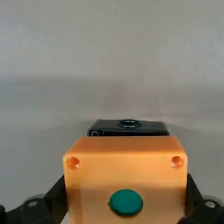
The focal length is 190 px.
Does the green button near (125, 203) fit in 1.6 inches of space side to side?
Yes
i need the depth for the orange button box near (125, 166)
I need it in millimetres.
116 millimetres
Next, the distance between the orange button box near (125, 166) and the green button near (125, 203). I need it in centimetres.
2.4 centimetres
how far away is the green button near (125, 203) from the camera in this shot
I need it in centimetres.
12.0 centimetres
